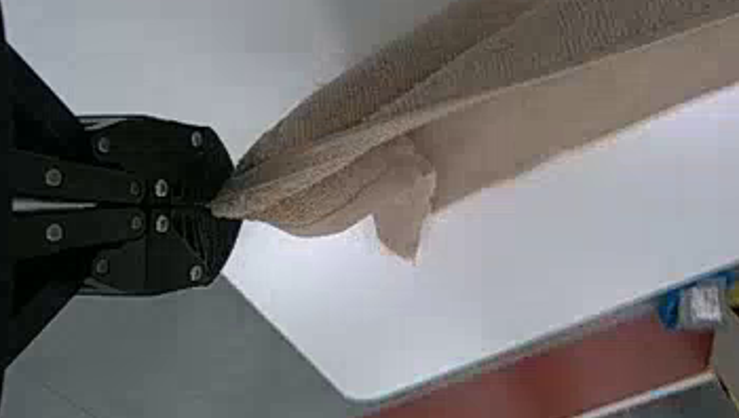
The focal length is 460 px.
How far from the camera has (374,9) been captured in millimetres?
301

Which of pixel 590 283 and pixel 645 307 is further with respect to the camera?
pixel 645 307

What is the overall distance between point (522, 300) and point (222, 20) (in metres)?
0.412

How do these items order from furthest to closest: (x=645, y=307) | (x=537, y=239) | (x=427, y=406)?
1. (x=427, y=406)
2. (x=645, y=307)
3. (x=537, y=239)

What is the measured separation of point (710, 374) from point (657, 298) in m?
1.023

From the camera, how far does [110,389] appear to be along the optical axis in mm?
1849

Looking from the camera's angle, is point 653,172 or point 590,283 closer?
point 653,172

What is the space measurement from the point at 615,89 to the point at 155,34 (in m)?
0.337

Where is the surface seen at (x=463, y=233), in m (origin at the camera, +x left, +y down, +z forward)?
(-0.091, 0.023, 0.437)

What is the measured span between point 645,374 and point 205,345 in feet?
7.391

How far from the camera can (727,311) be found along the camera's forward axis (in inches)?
78.51

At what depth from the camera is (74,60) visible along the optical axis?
0.302m

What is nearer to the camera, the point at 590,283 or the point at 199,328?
the point at 590,283

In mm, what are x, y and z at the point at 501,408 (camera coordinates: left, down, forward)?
(-705, 1064, 2410)

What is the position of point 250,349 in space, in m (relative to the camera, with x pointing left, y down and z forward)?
(0.458, 0.542, 1.802)

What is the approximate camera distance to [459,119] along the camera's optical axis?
354 mm

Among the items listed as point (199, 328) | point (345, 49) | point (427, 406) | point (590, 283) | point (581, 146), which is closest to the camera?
point (345, 49)

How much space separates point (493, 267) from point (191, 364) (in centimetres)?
165.8

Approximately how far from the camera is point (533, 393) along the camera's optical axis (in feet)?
7.735

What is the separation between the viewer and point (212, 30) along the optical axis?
11.78 inches

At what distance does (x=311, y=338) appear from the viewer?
508 mm

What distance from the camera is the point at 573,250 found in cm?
47.2

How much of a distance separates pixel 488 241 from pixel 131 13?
345mm
